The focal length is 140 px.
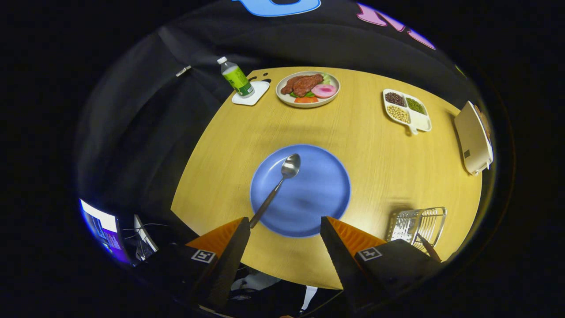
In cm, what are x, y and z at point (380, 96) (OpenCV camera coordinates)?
(29.4, -24.5, 33.0)

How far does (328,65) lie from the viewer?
471mm

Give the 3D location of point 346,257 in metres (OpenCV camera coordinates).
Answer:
(0.041, 0.072, 0.073)

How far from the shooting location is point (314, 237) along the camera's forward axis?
241mm

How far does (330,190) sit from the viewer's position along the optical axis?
265 mm

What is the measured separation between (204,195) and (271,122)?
0.304 meters

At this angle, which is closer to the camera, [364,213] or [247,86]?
[364,213]

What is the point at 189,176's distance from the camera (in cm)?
40.3

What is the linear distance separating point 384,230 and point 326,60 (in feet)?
2.319

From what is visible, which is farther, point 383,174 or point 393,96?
point 393,96

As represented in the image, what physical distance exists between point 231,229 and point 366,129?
351 mm

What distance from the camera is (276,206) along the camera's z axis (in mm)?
281

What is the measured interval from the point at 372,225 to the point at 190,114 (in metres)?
1.037

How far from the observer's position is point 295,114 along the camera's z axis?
377 millimetres

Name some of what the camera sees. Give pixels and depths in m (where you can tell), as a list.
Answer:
- table (380,150): 0.274 m
- blue plate (318,194): 0.269 m
- wire holder (416,222)
- spoon (278,186): 0.293 m

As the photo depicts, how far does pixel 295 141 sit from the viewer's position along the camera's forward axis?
341 mm

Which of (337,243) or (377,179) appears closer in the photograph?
(337,243)

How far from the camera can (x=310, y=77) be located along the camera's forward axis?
1.278 feet
